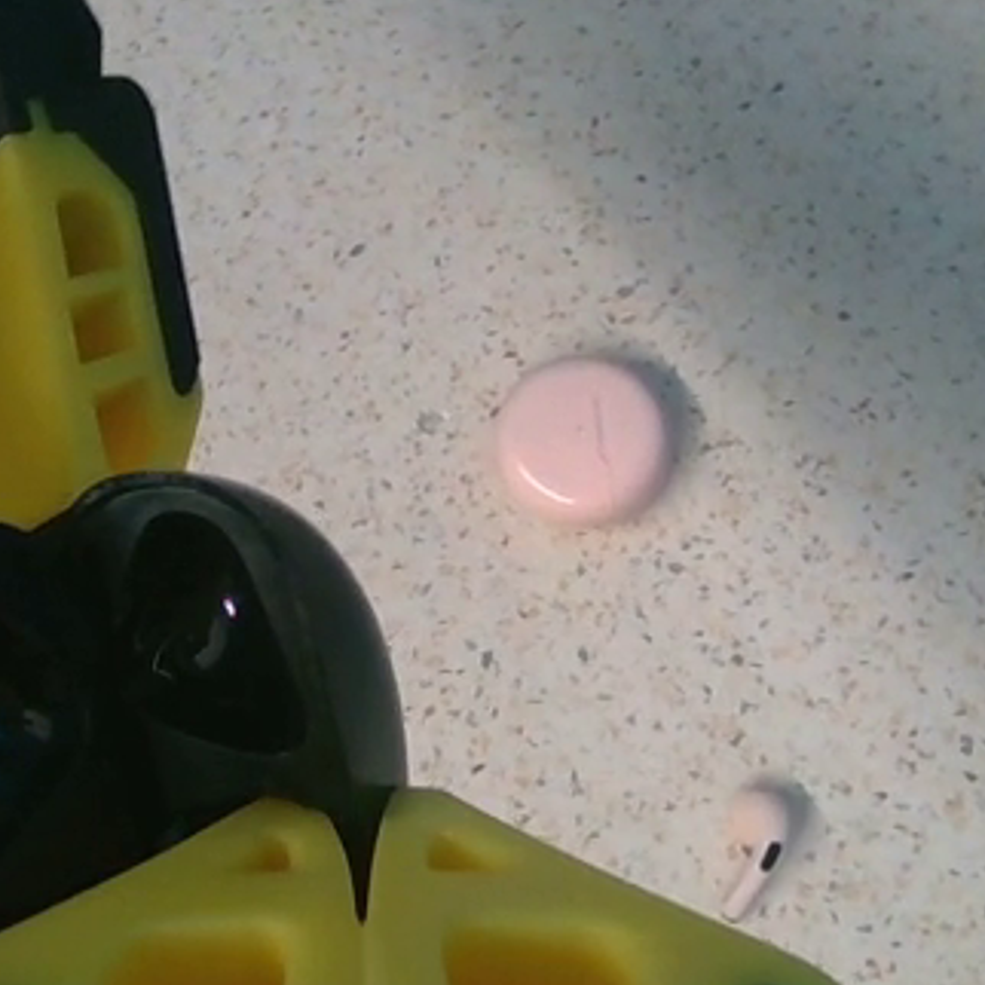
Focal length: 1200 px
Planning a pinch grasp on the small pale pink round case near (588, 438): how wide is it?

about 0.047 m

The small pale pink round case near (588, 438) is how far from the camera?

about 0.330 m

